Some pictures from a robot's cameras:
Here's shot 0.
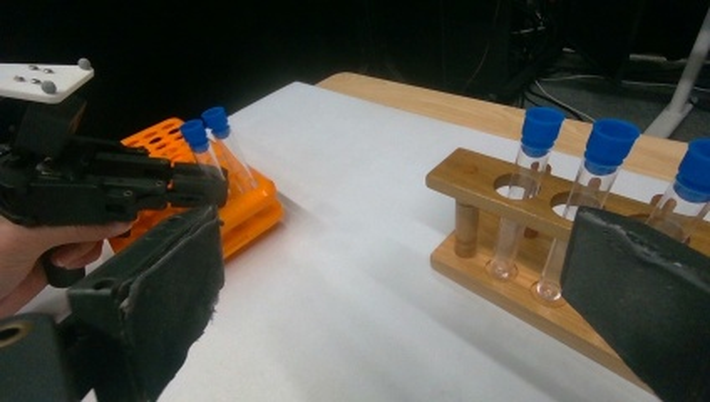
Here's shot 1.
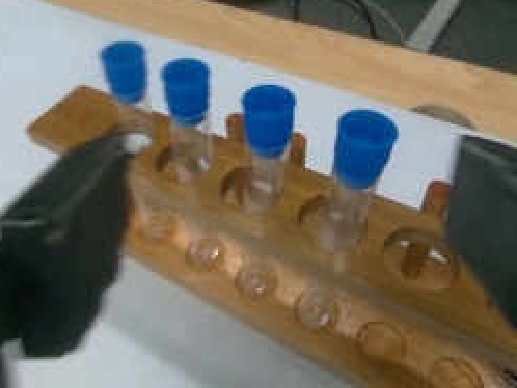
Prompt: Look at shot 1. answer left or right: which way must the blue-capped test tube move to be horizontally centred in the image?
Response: right

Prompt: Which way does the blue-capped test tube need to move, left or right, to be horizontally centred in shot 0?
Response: left

